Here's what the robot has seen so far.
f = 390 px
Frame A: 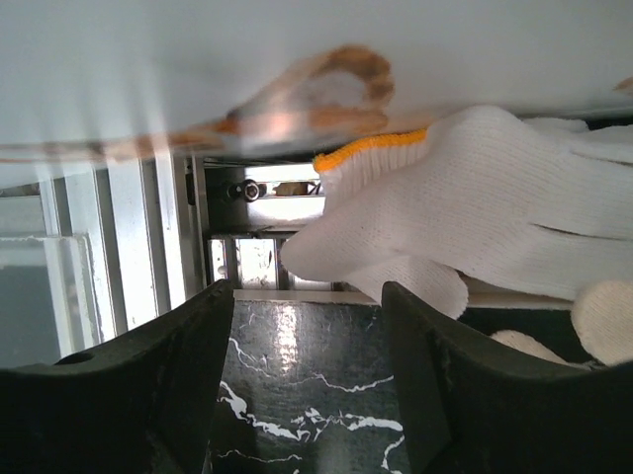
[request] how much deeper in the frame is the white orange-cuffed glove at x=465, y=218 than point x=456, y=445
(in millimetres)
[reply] 72 millimetres
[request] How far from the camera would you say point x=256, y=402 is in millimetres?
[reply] 198 millimetres
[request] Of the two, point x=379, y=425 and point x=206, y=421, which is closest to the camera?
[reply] Point x=206, y=421
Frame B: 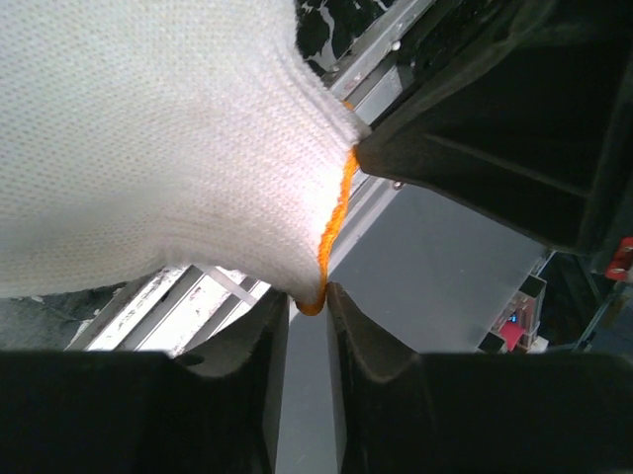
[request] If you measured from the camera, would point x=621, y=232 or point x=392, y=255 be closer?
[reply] Point x=621, y=232
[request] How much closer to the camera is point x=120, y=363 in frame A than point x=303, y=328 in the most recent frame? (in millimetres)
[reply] 162 millimetres
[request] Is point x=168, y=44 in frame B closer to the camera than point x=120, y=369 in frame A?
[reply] No
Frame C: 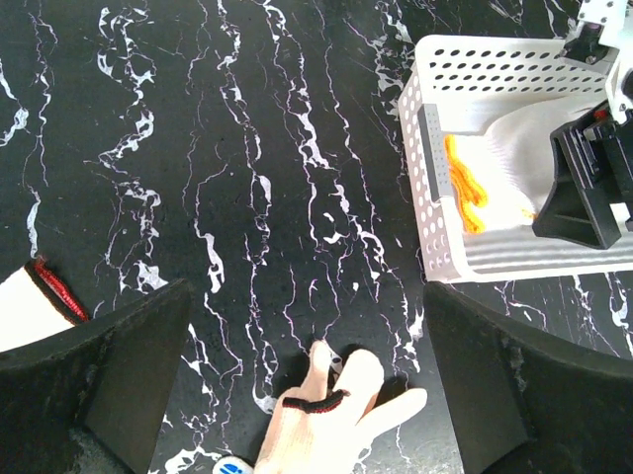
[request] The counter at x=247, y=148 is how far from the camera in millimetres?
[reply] 365 millimetres
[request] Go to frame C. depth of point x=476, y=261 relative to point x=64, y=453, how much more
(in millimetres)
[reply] 289 millimetres
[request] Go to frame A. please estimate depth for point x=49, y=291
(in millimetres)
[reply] 225 millimetres
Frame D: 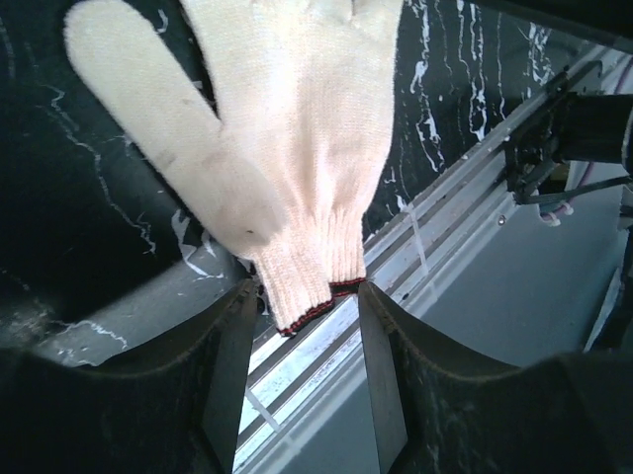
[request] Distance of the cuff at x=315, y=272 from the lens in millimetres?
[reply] 190 millimetres
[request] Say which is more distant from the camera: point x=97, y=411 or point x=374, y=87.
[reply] Point x=374, y=87
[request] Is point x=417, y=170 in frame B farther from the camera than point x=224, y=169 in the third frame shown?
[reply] No
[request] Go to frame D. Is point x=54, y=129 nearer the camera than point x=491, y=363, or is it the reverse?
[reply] Point x=491, y=363
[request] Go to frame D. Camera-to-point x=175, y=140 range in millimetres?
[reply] 151 millimetres
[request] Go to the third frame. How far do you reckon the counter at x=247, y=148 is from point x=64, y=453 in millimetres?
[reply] 317 millimetres
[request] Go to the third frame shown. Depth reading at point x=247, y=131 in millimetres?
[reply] 369 millimetres
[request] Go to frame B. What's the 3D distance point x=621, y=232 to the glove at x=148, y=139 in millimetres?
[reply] 117 millimetres
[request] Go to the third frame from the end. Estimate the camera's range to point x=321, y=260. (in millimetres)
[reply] 141 millimetres
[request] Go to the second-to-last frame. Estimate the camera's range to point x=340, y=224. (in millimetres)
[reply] 359 millimetres
